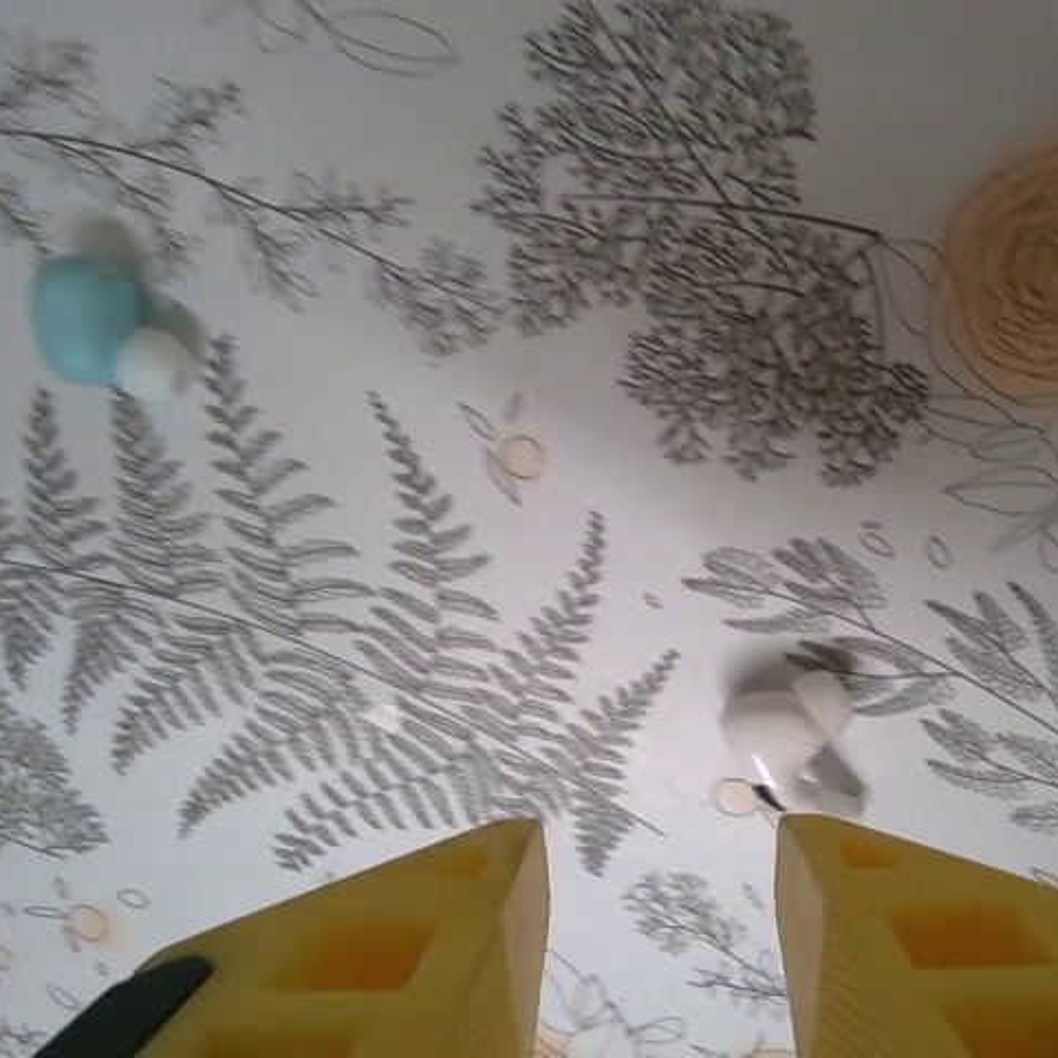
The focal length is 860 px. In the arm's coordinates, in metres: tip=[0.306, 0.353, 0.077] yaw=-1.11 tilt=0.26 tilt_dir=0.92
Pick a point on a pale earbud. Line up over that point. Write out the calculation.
Pale earbud: at (790, 724)
Spot straight below the gripper: (698, 657)
Gap right in the picture ≈ 0.017 m
Gap up in the picture ≈ -0.012 m
Picture right, in the arm's axes = (cos(yaw), sin(yaw)) = (cos(-1.11), sin(-1.11)) = (0.445, -0.896)
Picture up, in the arm's axes = (-sin(yaw), cos(yaw)) = (0.896, 0.445)
Move = gap right * picture right + gap up * picture up = 0.017 * (0.445, -0.896) + (-0.012) * (0.896, 0.445) = (-0.003, -0.021) m
Goal = tip + move = (0.306, 0.353) + (-0.003, -0.021) = (0.303, 0.332) m
Distance to move = sqrt((-0.003)^2 + (-0.021)^2) = 0.021 m
Lined up already (within 0.02 m)? 0.021 >= 0.02, so no
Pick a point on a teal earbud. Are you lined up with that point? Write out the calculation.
Teal earbud: at (80, 316)
Spot straight below the gripper: (698, 657)
Gap right in the picture ≈ -0.099 m
Gap up in the picture ≈ 0.062 m
Picture right, in the arm's axes = (cos(yaw), sin(yaw)) = (cos(-1.11), sin(-1.11)) = (0.445, -0.896)
Picture up, in the arm's axes = (-sin(yaw), cos(yaw)) = (0.896, 0.445)
Move = gap right * picture right + gap up * picture up = -0.099 * (0.445, -0.896) + 0.062 * (0.896, 0.445) = (0.011, 0.116) m
Goal = tip + move = (0.306, 0.353) + (0.011, 0.116) = (0.317, 0.469) m
Distance to move = sqrt(0.011^2 + 0.116^2) = 0.117 m
Lined up (within 0.02 m)? 0.117 >= 0.02, so no
